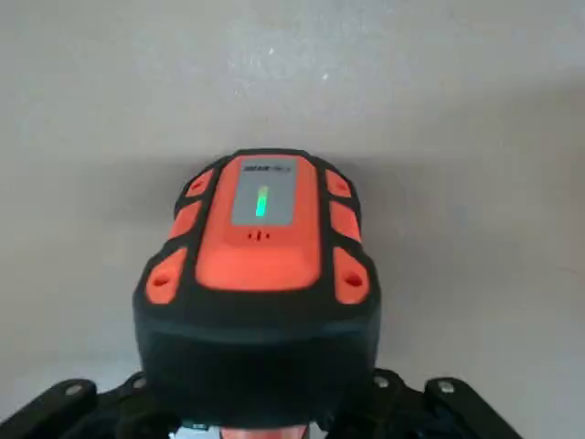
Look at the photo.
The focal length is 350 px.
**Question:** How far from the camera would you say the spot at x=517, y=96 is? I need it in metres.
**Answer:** 0.165 metres

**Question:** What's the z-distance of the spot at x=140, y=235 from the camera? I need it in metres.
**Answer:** 0.175 metres

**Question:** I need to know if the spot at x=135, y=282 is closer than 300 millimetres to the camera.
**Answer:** yes

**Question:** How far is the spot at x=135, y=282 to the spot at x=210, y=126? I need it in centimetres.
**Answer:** 8.9 centimetres

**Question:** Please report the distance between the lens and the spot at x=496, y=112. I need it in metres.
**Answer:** 0.166 metres

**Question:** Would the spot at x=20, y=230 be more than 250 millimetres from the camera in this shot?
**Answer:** no

